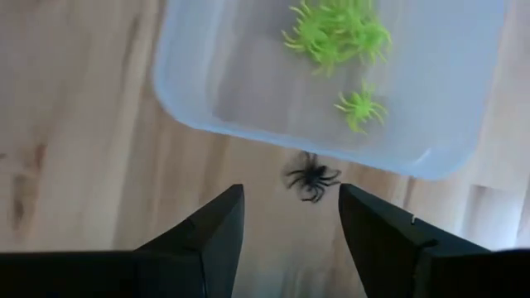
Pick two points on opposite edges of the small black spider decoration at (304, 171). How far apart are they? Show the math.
Real span ≈ 2.6 cm
Edge pixels: (293, 162), (324, 188)
Apparent span = √((324 − 293)² + (188 − 162)²) = 40 px
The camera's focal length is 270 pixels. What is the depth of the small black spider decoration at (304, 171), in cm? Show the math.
Distance = focal length × real span ÷ apparent span = 270 × 2.6 ÷ 40 = 17.6 cm
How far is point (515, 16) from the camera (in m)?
0.185
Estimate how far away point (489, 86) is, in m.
0.184
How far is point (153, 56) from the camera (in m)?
0.155
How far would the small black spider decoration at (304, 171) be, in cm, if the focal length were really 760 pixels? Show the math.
Distance = focal length × real span ÷ apparent span = 760 × 2.6 ÷ 40 = 49.4 cm
